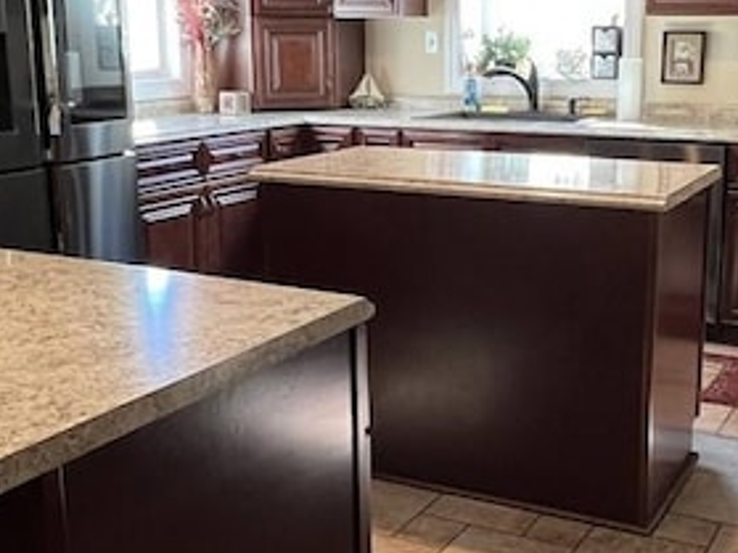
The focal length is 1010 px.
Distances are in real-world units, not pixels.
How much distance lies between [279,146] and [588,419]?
2.58m

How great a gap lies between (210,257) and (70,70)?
1124 millimetres

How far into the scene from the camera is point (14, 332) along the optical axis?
4.53 ft

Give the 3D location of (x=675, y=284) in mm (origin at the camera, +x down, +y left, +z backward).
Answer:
(21, -810, -2592)

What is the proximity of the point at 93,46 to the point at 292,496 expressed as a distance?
2658 mm

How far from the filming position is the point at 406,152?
10.4 ft

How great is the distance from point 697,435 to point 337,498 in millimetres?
1981

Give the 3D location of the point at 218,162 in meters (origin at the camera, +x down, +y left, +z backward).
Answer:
(-0.49, 0.64, -4.40)

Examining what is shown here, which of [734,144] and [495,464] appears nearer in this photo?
[495,464]

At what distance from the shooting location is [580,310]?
2.51m

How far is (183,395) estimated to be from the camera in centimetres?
119

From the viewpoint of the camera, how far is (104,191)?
3772mm

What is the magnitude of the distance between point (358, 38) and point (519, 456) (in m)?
3.13

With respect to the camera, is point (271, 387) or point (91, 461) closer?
point (91, 461)

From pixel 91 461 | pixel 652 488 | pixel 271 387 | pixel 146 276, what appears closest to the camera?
pixel 91 461

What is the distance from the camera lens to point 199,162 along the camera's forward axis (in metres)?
4.30

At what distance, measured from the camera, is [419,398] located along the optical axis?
9.25ft

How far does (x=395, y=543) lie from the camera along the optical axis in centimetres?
260

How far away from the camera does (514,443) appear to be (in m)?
2.71

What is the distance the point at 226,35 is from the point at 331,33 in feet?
1.70

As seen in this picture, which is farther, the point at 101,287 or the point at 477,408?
the point at 477,408

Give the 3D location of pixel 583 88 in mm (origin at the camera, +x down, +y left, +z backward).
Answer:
(-907, -1035, -4754)

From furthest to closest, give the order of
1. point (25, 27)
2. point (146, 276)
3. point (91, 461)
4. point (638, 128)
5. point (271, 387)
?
point (638, 128), point (25, 27), point (146, 276), point (271, 387), point (91, 461)
